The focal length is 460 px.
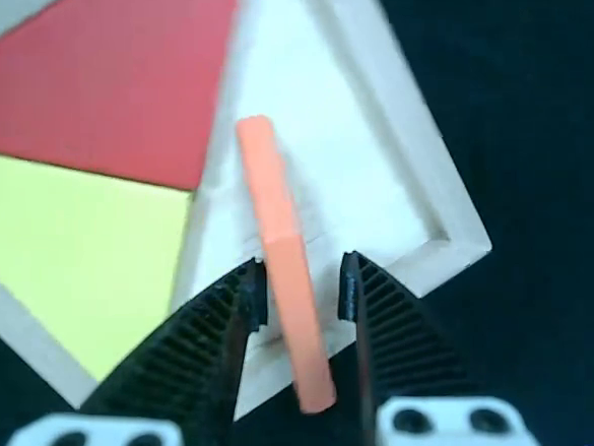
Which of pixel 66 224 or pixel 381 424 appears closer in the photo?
pixel 381 424

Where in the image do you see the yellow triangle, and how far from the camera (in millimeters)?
(75, 260), 120 millimeters

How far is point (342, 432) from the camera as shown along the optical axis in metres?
0.157

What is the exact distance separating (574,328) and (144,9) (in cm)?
16.9

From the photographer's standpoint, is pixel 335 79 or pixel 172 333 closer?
pixel 172 333

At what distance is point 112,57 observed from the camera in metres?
0.107

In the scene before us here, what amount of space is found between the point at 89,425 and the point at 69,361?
0.194ft

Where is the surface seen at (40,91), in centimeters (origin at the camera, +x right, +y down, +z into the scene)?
(-5.9, -3.0, 10.6)

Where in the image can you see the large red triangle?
[116, 57]

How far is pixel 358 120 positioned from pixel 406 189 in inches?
0.98

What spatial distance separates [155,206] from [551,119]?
0.387ft

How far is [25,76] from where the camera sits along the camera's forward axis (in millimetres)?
105

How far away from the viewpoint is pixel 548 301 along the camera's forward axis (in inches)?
6.22

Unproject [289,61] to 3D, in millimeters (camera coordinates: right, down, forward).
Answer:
(-2, -41, 117)

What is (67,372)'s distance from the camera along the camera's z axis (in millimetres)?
127

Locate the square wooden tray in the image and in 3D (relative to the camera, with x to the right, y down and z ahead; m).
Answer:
(404,127), at (0.030, -0.026, 0.127)

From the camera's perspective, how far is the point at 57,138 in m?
0.110

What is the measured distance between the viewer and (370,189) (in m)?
0.131

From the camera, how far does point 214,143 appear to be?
11.9cm

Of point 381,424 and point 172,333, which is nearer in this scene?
point 381,424
